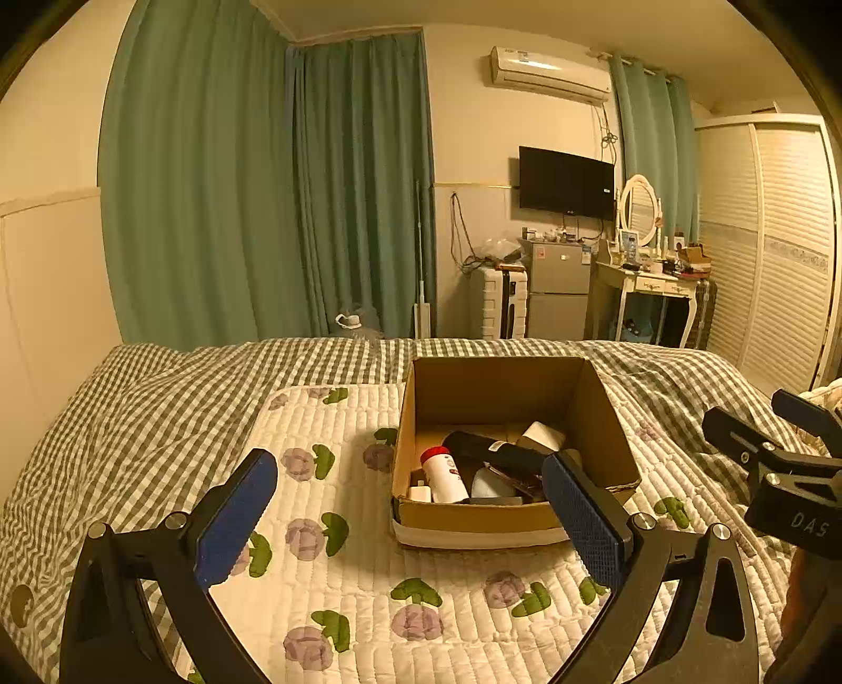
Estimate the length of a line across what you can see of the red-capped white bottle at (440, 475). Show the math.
Physical size ≈ 3.5 cm
Opposite edges: (427, 480), (458, 470)
Size in pixels = √((458 - 427)² + (480 - 470)²) = 33 px
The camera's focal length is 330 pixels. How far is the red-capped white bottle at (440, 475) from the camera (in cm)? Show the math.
Distance = focal length × physical size / size in pixels = 330 × 3.5 / 33 = 35.0 cm
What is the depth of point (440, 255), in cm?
211.7
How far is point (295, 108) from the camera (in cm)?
166.2
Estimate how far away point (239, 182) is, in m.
1.225
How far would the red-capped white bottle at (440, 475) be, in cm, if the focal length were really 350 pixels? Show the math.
Distance = focal length × physical size / size in pixels = 350 × 3.5 / 33 = 37.1 cm
